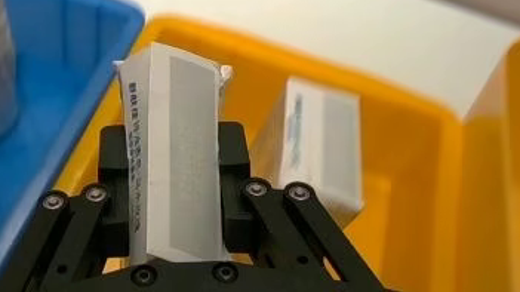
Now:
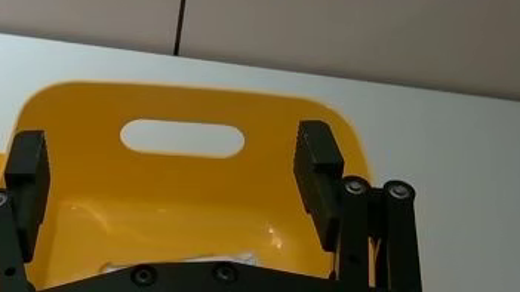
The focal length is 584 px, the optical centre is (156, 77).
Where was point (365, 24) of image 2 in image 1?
out of view
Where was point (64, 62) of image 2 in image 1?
[414, 15]
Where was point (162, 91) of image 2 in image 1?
out of view
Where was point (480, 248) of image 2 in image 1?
out of view
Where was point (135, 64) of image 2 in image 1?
[496, 35]
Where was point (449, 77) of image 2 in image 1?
out of view
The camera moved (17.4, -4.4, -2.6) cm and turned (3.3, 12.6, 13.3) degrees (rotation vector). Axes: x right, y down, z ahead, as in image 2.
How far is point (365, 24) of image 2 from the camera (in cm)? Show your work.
Match in image 1: out of view, so can't triangulate
Depth by eye ≈ 48.7 cm
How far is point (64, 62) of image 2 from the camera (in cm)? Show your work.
Match in image 1: (414, 15)
Lens distortion: small
With the camera's turn undone = (414, 15) rotated by (-3.3, -12.6, -13.3) degrees = (256, 12)
Parallax in x = 256 - 64 = 192 px
Pixels from centre = 256 - 156 = 100 px
Depth = (focal length · move right - pixels from centre · move ahead) / parallax = (584 · 17.4 - 100 · (-2.6)) / 192 = (10161.6 - (-260)) / 192 = 10421.6 / 192 = 54.3 cm
